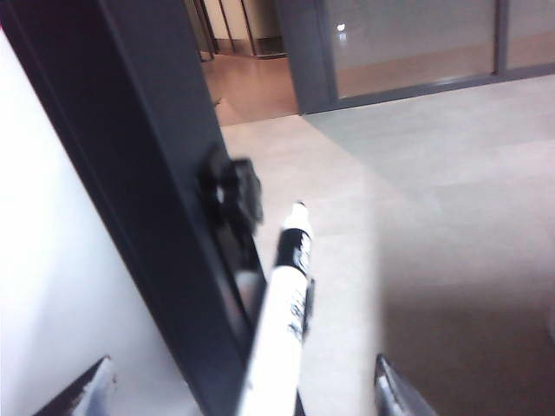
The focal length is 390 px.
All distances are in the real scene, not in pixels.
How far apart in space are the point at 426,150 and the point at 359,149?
375 mm

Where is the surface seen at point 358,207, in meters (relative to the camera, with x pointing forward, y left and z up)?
(1.792, -0.346, -0.004)

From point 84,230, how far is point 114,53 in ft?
0.220

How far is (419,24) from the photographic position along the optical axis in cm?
259.7

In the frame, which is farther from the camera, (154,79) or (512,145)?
(512,145)

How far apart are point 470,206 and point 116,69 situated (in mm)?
1733

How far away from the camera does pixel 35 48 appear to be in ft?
0.275

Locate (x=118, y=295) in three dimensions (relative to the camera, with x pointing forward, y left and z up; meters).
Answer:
(0.141, 0.058, -0.032)

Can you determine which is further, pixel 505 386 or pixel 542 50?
pixel 542 50

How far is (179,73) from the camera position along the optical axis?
10.2 centimetres

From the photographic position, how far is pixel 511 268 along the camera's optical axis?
50.94 inches

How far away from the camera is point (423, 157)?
206.6 centimetres

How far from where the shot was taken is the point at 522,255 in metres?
1.328

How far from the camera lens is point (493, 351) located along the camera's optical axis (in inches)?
41.76

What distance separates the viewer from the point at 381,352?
3.710ft

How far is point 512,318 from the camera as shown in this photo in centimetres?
113.4

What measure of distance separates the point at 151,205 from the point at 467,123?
2.510 m

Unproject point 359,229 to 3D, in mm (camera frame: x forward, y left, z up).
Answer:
(1648, -322, -94)

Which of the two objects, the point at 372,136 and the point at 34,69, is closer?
the point at 34,69

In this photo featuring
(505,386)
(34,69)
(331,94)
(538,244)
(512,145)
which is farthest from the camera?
(331,94)

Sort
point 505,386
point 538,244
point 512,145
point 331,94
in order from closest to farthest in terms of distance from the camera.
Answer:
point 505,386
point 538,244
point 512,145
point 331,94

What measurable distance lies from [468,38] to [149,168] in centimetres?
301.5

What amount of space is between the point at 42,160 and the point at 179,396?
0.113 m
